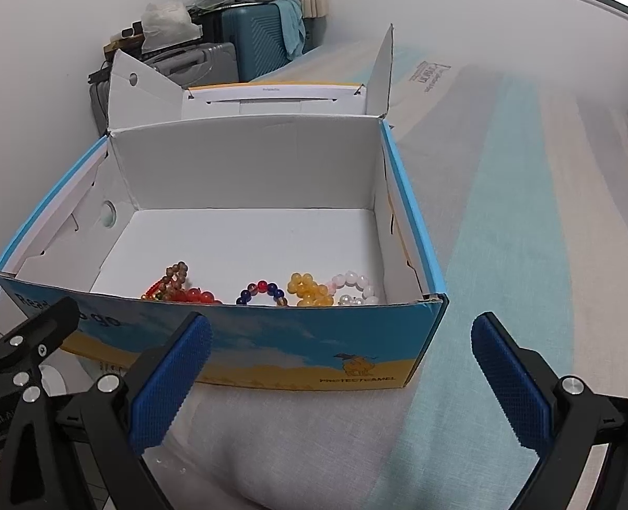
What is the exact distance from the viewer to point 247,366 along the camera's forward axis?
0.205 metres

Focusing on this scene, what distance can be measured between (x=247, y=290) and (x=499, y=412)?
243 millimetres

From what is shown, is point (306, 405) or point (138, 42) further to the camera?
point (138, 42)

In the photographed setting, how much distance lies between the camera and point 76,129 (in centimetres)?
74.1

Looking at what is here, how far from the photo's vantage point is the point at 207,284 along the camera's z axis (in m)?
0.312

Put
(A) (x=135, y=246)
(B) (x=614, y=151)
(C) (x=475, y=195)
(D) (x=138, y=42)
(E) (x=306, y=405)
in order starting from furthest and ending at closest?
(D) (x=138, y=42) > (B) (x=614, y=151) > (C) (x=475, y=195) > (A) (x=135, y=246) > (E) (x=306, y=405)

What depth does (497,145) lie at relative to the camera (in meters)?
0.536

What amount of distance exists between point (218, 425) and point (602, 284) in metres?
0.424

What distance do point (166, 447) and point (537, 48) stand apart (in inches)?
55.42

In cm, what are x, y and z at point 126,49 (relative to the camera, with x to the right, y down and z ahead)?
(-56.6, -56.9, 67.5)

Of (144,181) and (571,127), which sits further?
(571,127)

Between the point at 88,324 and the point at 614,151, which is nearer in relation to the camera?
the point at 88,324

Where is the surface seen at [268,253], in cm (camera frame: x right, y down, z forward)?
(-4.8, -0.1, 34.0)

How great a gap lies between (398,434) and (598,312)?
25.0cm

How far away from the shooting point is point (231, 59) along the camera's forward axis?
0.875 m

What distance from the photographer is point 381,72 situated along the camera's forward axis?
13.69 inches

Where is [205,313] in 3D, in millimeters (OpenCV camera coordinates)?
(-56, 31, 158)

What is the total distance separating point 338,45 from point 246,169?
3.400 feet

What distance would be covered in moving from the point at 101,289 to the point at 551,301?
19.06 inches

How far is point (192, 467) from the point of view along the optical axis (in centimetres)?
20.5

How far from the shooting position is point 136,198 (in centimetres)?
39.0

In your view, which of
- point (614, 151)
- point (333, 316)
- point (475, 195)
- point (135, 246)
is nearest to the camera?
point (333, 316)

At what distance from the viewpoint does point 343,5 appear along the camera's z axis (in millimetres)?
1040
